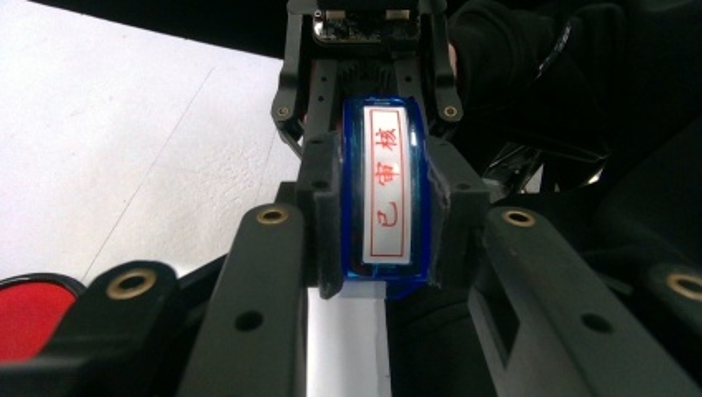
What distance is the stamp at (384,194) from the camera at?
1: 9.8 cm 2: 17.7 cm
1
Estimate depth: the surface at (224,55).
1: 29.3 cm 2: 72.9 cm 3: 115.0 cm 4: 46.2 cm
4
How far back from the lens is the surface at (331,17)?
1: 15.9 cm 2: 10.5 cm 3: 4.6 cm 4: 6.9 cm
1
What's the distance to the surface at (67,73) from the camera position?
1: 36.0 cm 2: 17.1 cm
1
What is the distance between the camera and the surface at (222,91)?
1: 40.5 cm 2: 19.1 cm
1
